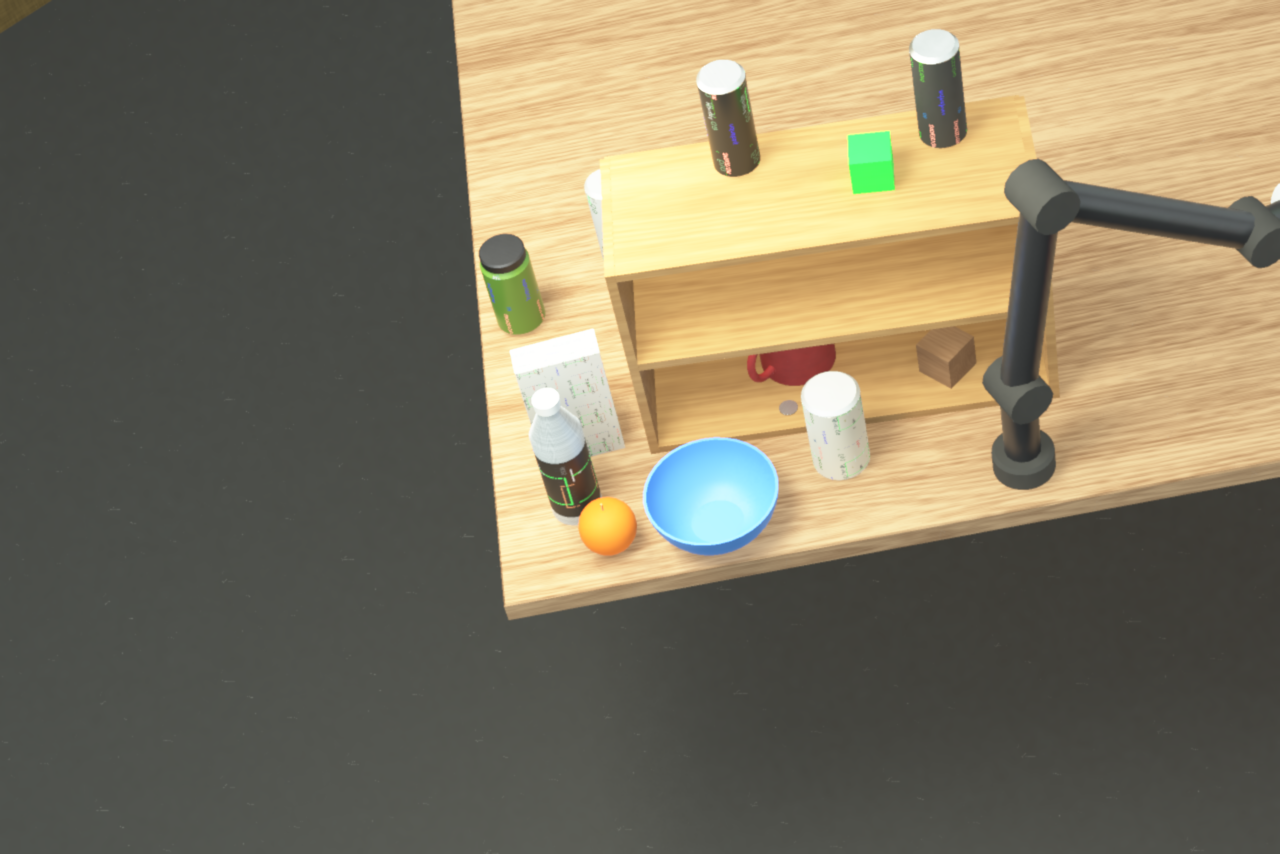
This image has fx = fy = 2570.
[INFO] the bowl @ [711, 495] to the surface at [902, 357] dist: 0.9 ft
[INFO] the block @ [946, 355] distance to camera: 9.7 ft
[INFO] point-to-point distance the block @ [946, 355]–the cube @ [871, 162]: 1.0 ft
[INFO] the bowl @ [711, 495] depth from viewpoint: 9.7 ft
[INFO] depth of the surface at [902, 357]: 9.9 ft
[INFO] the surface at [594, 373] vs the surface at [284, 617] closest: the surface at [594, 373]
